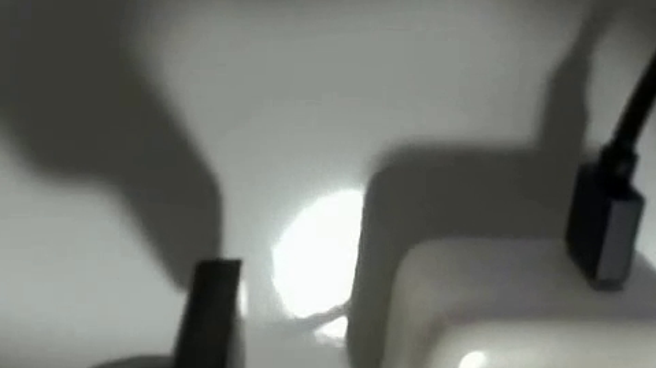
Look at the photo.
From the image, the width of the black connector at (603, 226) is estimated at 11 millimetres.
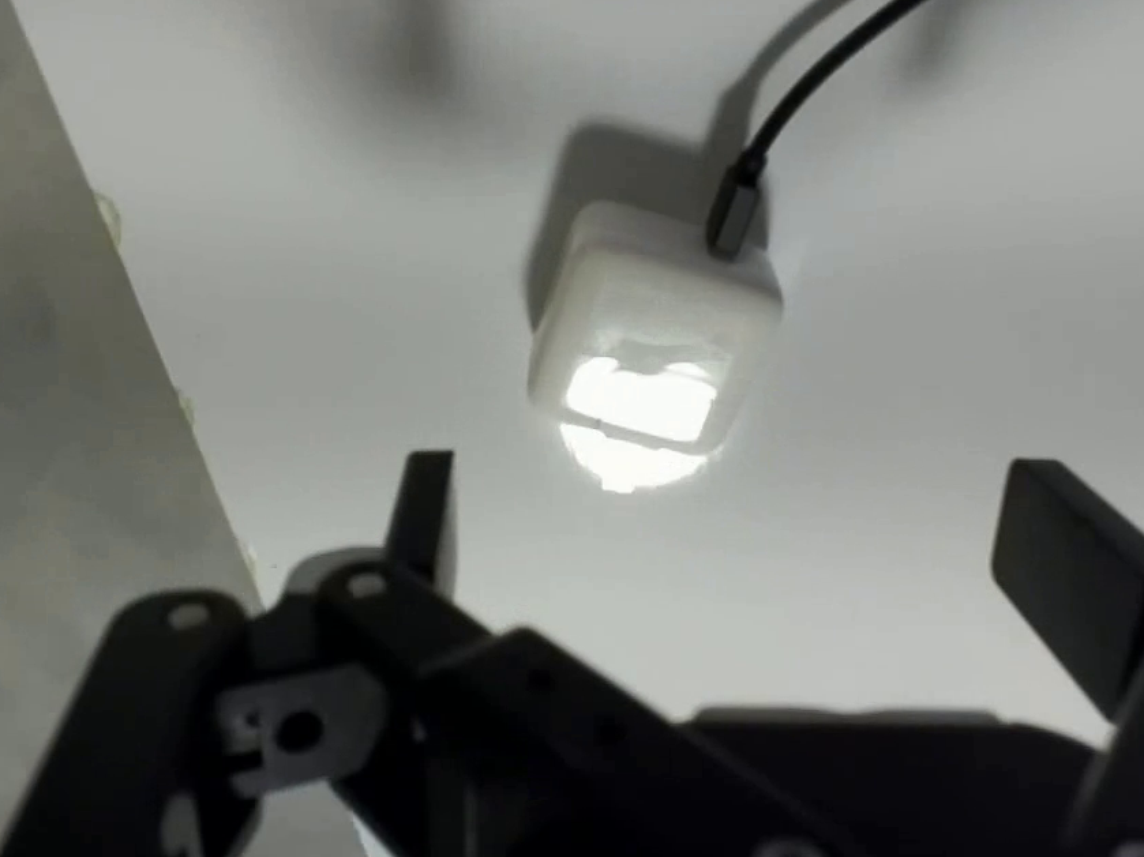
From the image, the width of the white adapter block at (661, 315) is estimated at 44 millimetres.
